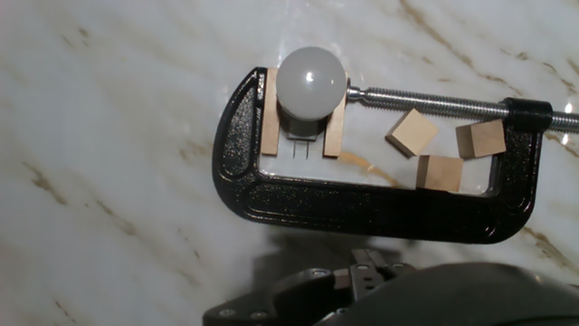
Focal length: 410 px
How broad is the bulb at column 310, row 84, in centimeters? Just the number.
4.7
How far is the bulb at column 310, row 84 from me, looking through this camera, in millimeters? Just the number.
275
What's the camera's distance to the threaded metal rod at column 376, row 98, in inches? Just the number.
14.4
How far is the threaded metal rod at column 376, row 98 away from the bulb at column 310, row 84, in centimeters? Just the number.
11.2
